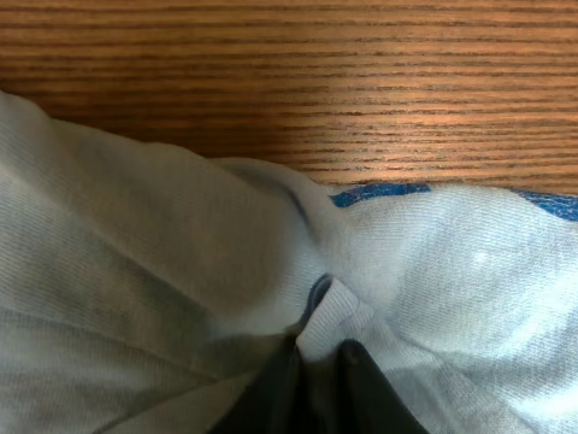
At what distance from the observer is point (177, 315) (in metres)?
0.094

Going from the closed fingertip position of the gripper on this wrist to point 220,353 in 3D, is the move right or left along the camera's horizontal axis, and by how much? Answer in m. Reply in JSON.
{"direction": "left", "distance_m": 0.024}

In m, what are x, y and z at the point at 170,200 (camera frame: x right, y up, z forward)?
(-0.027, 0.004, 0.094)

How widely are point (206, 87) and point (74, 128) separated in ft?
0.107

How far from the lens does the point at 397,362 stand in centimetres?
9.3

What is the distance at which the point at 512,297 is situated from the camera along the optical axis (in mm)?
92

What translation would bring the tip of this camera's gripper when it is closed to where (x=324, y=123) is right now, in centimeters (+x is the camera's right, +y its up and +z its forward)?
(0.1, 5.7, 0.2)

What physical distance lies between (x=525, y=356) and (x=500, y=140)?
0.055 m

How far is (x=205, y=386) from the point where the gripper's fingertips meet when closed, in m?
0.028

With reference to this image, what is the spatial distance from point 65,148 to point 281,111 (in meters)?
0.051

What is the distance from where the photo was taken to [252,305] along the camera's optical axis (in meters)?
0.093

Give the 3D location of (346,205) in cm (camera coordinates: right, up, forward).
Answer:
(1.4, 0.3, 9.5)

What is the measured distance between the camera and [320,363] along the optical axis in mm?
89

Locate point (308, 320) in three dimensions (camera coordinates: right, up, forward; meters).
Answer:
(0.005, -0.024, 0.092)

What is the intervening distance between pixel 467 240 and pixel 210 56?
77 millimetres

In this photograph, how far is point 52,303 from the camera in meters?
0.094

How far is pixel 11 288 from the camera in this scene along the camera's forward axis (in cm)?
9.4

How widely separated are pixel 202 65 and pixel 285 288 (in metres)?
0.057

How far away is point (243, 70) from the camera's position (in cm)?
9.6

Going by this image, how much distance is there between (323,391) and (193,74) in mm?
80

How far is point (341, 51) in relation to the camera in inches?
3.73
